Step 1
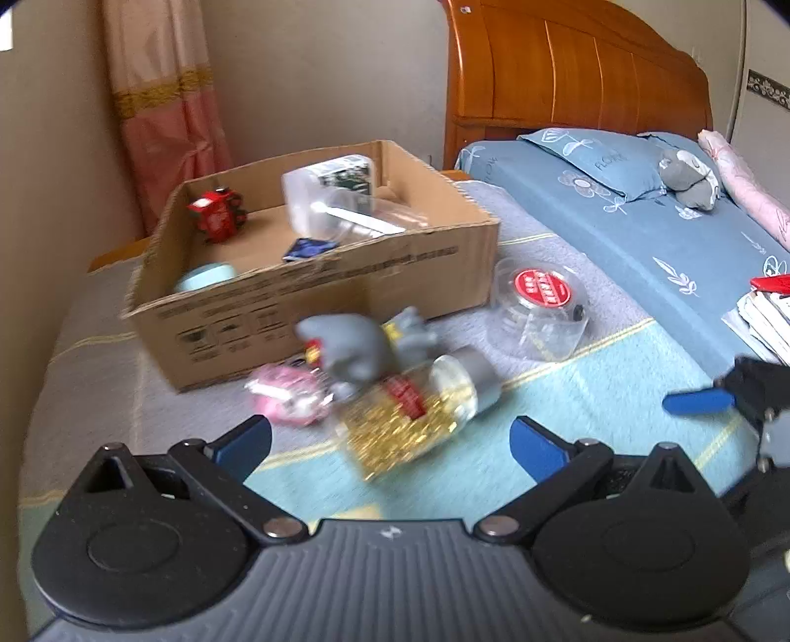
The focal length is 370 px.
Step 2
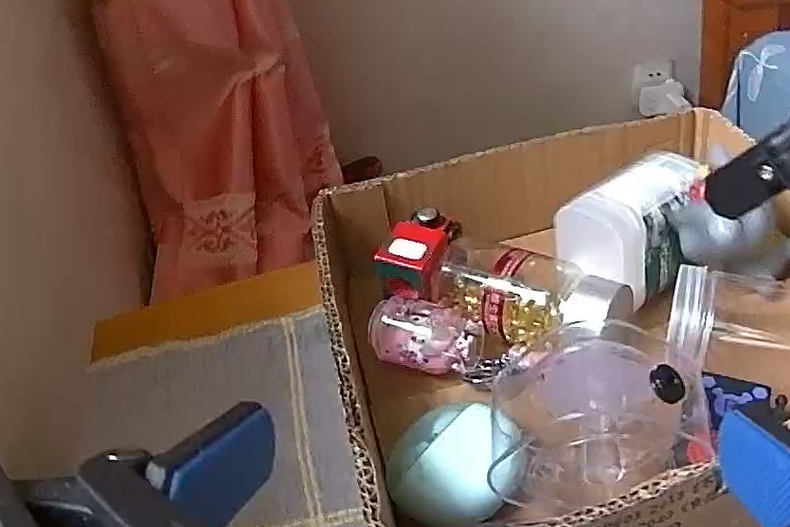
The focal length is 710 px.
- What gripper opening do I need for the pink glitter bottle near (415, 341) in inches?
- 1.3 inches
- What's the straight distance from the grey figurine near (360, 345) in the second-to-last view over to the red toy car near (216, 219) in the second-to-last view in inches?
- 9.2 inches
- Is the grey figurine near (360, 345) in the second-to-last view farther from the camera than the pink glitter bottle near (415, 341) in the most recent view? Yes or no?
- no
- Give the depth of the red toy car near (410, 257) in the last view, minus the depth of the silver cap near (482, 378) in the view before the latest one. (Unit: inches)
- 5.8 inches
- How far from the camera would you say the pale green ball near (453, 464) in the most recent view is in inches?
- 10.4 inches
